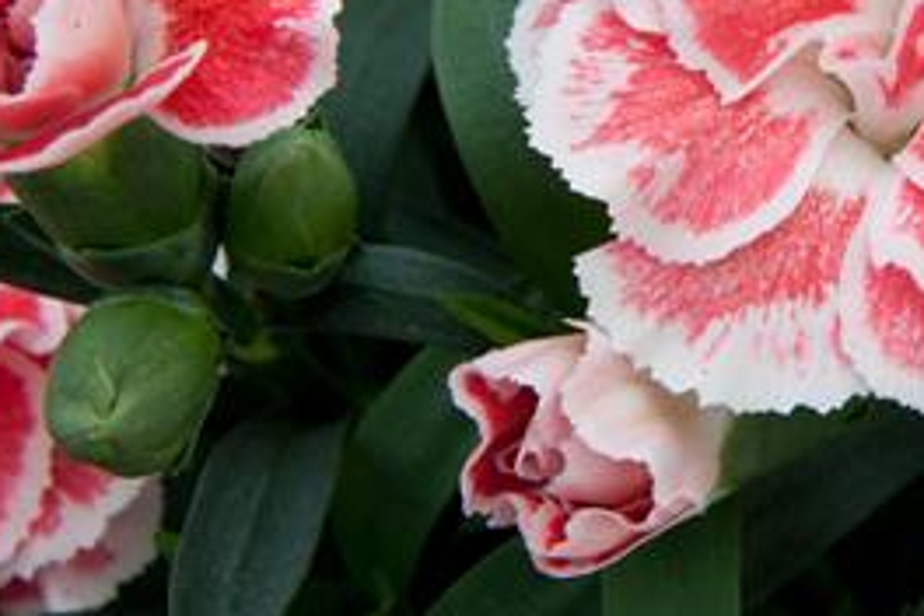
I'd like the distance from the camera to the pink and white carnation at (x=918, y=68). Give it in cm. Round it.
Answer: The pink and white carnation at (x=918, y=68) lies at roughly 30 cm from the camera.
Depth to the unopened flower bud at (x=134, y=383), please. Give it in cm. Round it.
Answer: From where the picture was taken, the unopened flower bud at (x=134, y=383) is about 30 cm away.
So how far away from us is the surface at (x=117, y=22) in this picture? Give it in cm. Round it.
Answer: Measured from the camera, the surface at (x=117, y=22) is 29 cm away.
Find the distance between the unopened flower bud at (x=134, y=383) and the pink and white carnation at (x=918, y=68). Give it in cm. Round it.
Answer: Taking depth into account, the unopened flower bud at (x=134, y=383) and the pink and white carnation at (x=918, y=68) are 5 cm apart.
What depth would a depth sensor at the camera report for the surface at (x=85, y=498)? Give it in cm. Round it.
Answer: Relative to the camera, the surface at (x=85, y=498) sits at a depth of 33 cm.
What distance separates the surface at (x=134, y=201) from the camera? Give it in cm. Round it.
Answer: The z-distance from the camera to the surface at (x=134, y=201) is 30 cm.
